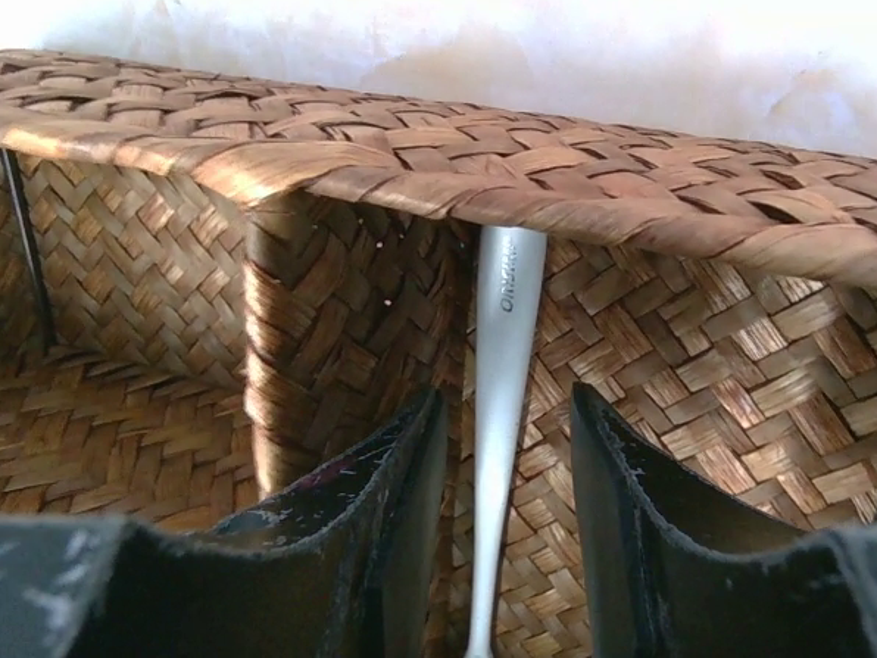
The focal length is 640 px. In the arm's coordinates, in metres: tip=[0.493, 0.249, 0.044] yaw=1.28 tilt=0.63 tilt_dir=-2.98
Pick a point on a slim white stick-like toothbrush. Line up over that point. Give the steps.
Slim white stick-like toothbrush: at (508, 290)
Going straight down, the gripper lands at: (524, 375)
Error right in the picture ~ -0.004 m
Error up in the picture ~ 0.023 m
Picture right, in the arm's axes = (cos(yaw), sin(yaw)) = (cos(1.28), sin(1.28)) = (0.287, 0.958)
Picture up, in the arm's axes = (-sin(yaw), cos(yaw)) = (-0.958, 0.287)
Move = error right * picture right + error up * picture up = -0.004 * (0.287, 0.958) + 0.023 * (-0.958, 0.287) = (-0.023, 0.003) m
New position = tip + move = (0.493, 0.249) + (-0.023, 0.003) = (0.470, 0.252) m
Length of the move = sqrt((-0.023)**2 + 0.003**2) = 0.023 m
Lined up before the move (within 0.02 m)? 0.023 >= 0.02, so no
